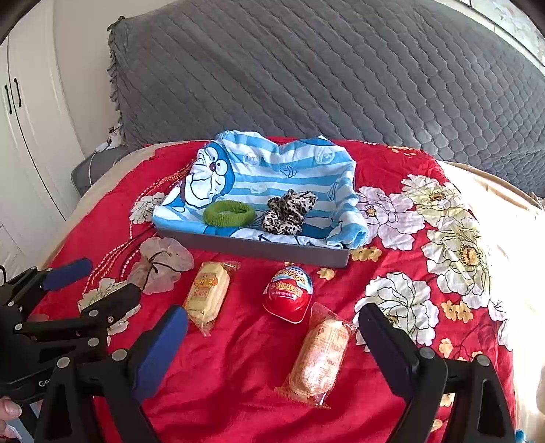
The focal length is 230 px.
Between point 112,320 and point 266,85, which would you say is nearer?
point 112,320

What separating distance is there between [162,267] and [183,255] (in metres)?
0.040

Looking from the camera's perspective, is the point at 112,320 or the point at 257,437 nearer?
the point at 112,320

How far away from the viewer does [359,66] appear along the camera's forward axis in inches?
19.36

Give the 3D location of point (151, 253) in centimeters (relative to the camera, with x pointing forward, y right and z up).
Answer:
(27.9, -16.8, -4.1)

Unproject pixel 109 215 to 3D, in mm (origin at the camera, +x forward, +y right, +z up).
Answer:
(402, -355, 22)

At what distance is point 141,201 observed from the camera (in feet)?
1.378

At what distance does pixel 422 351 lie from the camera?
0.062 meters

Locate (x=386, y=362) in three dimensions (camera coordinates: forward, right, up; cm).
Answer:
(7.1, 4.8, -5.7)

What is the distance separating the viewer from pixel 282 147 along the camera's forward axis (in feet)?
1.440

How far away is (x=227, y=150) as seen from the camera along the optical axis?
0.438 metres

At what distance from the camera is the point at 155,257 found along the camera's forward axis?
27.5cm

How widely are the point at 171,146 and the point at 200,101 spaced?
0.183m

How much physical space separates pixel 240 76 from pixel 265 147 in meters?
0.330

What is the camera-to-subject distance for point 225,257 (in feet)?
1.049

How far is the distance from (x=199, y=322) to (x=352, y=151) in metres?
0.470

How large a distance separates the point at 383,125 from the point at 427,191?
30.9 cm

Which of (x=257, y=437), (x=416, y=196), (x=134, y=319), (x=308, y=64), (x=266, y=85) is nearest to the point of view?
(x=257, y=437)

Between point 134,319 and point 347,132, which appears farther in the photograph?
point 347,132

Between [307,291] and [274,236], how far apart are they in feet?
0.287

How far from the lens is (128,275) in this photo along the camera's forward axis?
1.014 feet

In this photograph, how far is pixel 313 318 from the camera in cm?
21.8

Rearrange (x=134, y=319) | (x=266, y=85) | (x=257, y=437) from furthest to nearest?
(x=266, y=85)
(x=134, y=319)
(x=257, y=437)
